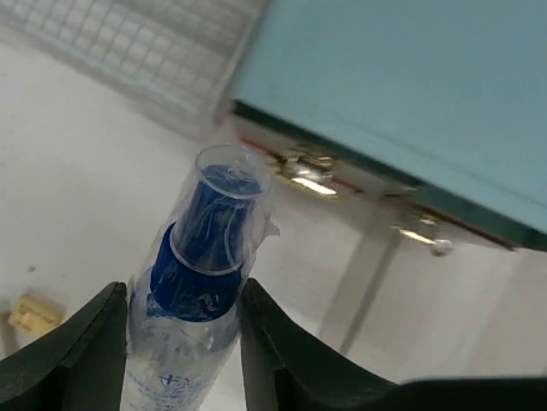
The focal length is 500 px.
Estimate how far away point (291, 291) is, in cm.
34.1
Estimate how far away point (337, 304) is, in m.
0.338
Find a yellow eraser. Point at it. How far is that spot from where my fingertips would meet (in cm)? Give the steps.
Where the fingertips would meet: at (184, 291), depth ≈ 14.9 cm
Yellow eraser: at (34, 316), depth ≈ 34.7 cm
Ahead = object depth - fingertip depth = 34.7 - 14.9 = 19.8 cm
Right of the fingertips ≈ -11.3 cm
Down from the fingertips ≈ 4.4 cm
Total distance = √(ahead² + right² + down²) = √(19.8² + (-11.3)² + 4.4²) = 23.2 cm
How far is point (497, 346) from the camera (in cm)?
32.9
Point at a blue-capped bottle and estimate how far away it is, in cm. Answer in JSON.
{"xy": [181, 314], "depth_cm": 12.6}
